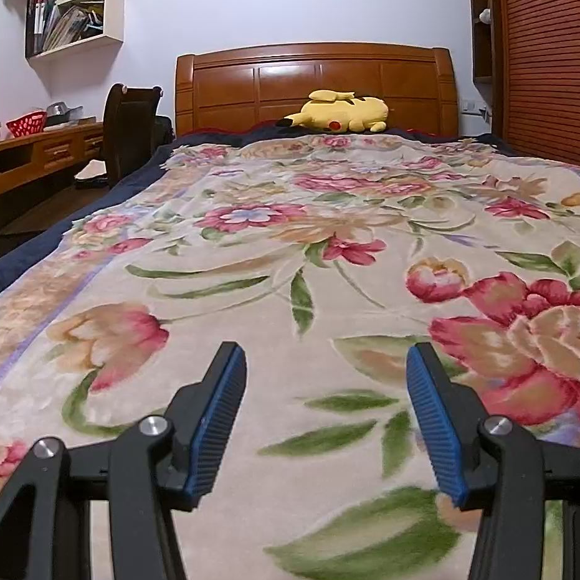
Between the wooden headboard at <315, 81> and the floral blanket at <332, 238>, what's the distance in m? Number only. 1.46
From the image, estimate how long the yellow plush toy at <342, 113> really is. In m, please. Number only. 0.40
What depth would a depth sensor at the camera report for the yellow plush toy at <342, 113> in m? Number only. 1.64
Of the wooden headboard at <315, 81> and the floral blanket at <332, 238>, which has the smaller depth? floral blanket
